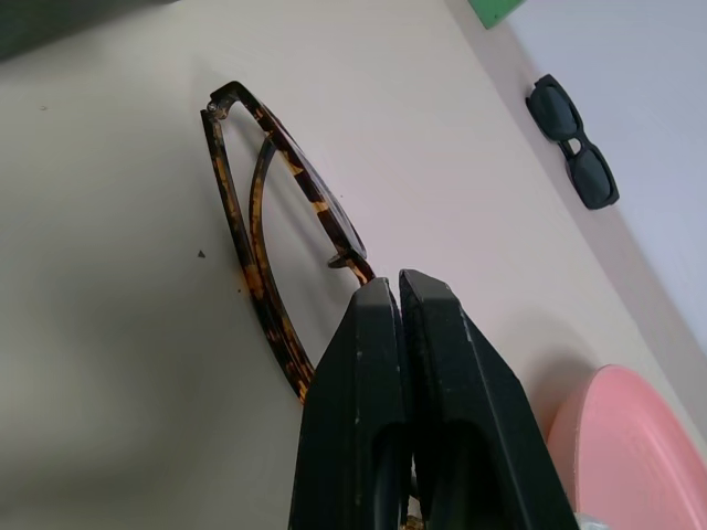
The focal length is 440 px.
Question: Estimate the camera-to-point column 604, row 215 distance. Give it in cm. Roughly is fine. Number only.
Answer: 48

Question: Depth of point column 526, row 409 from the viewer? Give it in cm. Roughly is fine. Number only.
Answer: 6

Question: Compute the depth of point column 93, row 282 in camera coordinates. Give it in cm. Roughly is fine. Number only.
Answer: 10

